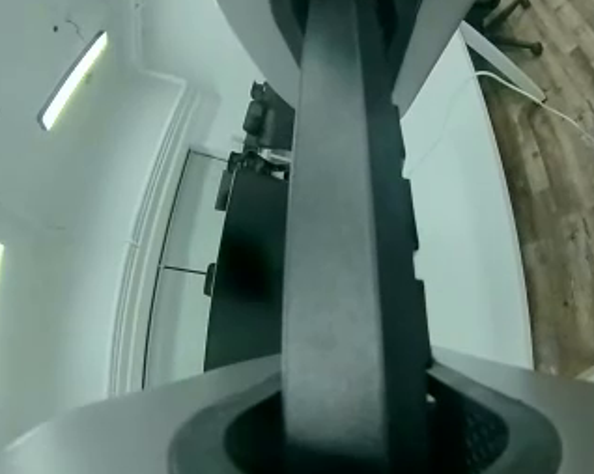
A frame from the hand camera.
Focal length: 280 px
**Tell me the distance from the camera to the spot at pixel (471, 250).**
about 1.7 ft

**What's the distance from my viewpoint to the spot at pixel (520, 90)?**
about 3.5 ft

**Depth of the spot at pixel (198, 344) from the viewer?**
about 12.1 ft

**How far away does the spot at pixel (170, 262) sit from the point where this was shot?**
about 12.5 ft

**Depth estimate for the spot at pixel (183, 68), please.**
about 12.8 ft

